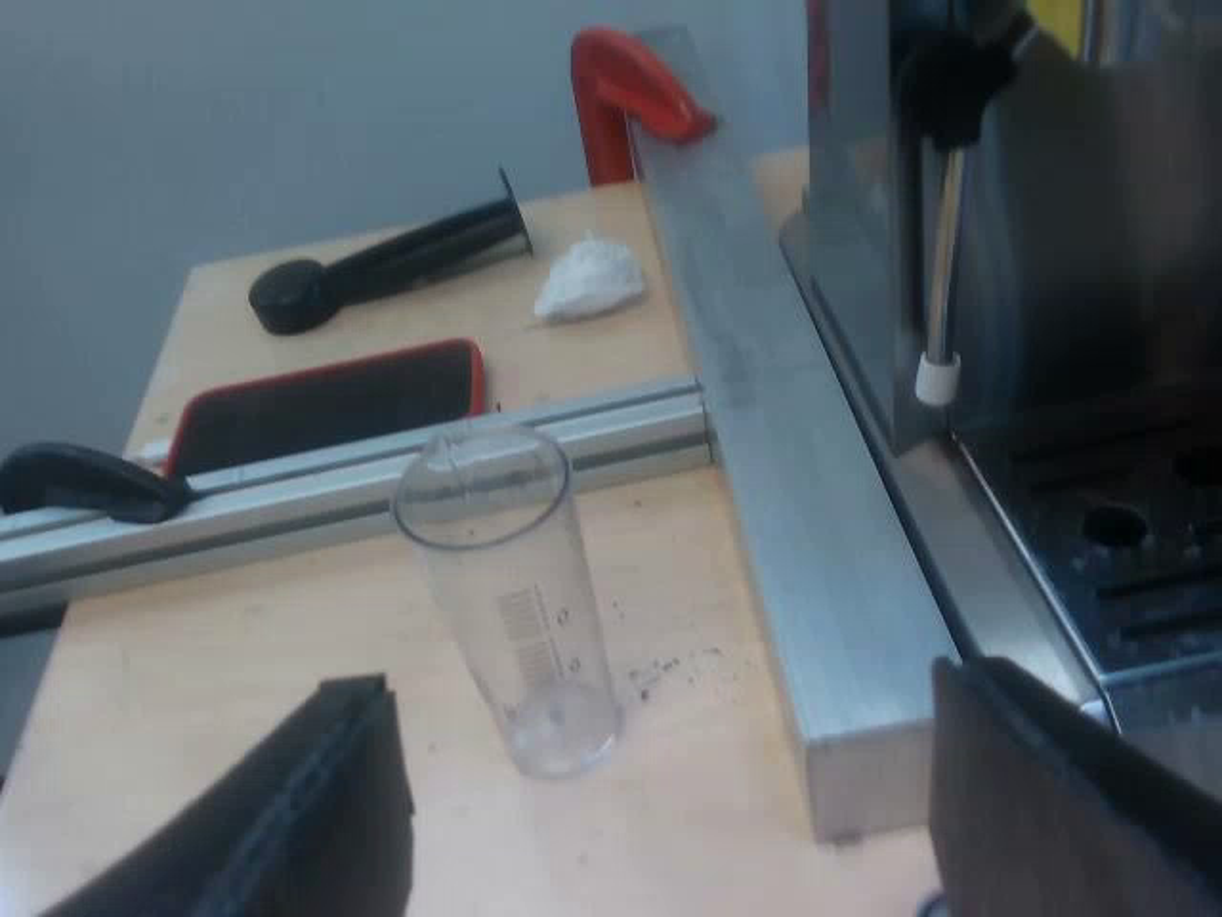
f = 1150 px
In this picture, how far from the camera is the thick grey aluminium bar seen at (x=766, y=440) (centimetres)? 42.4 centimetres
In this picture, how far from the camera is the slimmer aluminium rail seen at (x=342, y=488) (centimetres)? 48.4 centimetres
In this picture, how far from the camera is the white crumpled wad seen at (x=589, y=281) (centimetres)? 59.3 centimetres
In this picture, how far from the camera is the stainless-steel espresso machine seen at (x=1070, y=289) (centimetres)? 37.0 centimetres
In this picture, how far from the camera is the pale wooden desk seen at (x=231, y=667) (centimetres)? 45.7 centimetres
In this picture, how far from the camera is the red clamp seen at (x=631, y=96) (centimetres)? 65.4 centimetres
